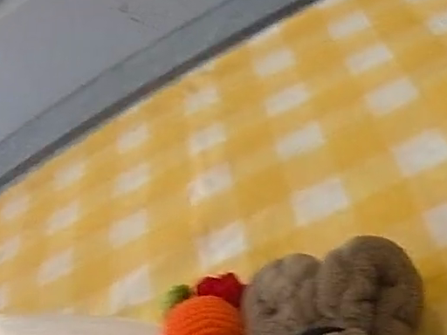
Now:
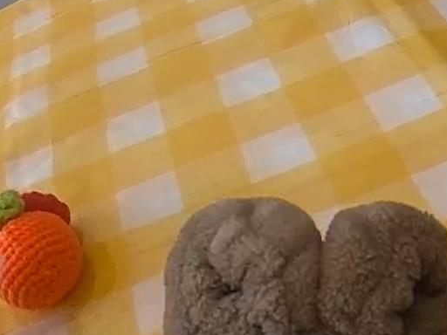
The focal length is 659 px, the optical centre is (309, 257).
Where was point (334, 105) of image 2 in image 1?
out of view
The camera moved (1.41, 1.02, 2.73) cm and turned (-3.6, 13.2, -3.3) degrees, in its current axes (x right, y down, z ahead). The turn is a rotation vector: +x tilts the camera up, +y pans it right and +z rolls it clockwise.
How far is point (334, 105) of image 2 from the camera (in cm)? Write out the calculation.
In image 1: out of view, so can't triangulate
Depth by eye ≈ 28.5 cm
